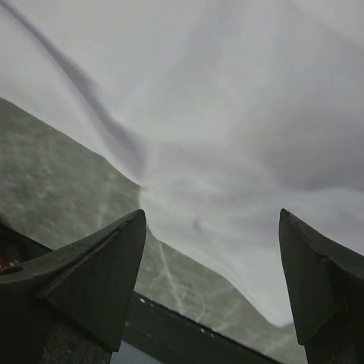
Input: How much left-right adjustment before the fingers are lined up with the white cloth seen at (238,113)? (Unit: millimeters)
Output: 15 mm to the right.
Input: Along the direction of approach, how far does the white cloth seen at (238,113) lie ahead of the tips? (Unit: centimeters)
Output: 6.3 cm more.
